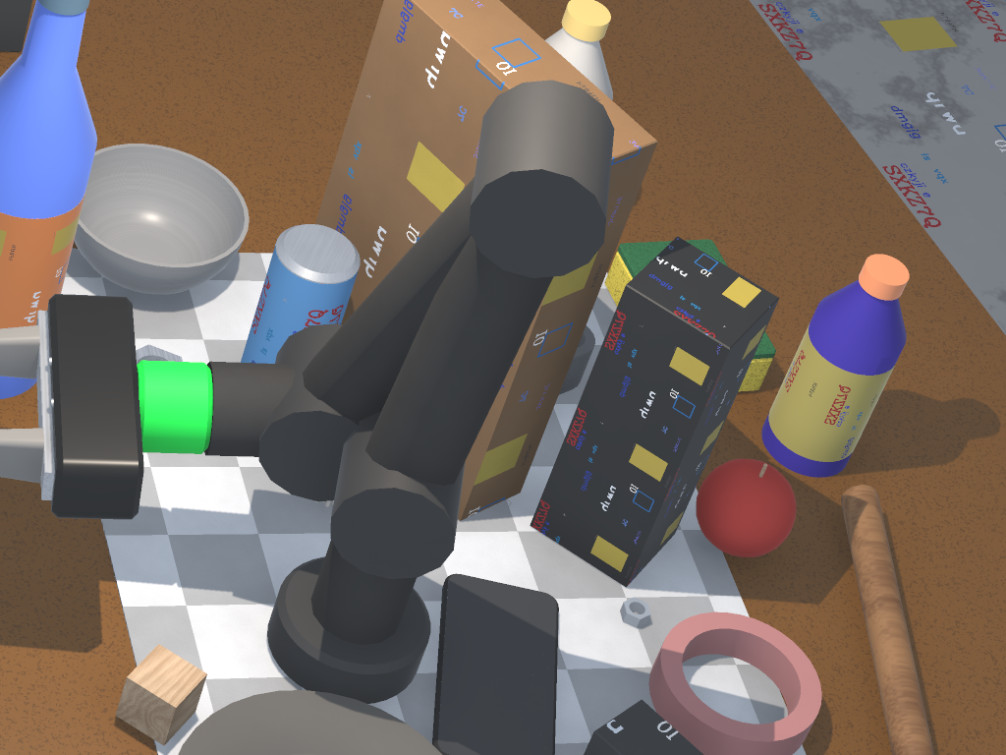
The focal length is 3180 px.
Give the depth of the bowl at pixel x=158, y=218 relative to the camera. It's roughly 2.12 metres from the lens.
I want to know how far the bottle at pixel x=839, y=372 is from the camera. Roughly 2.06 metres from the viewpoint.
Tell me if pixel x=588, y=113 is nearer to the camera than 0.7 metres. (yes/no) no
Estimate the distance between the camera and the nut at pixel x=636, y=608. Somewhere near 1.98 metres.
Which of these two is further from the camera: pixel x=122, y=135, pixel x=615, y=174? That would be pixel x=122, y=135.
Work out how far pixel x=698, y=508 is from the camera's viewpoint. 2.03 metres or so.
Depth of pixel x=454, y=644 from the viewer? 1.91 metres from the camera.
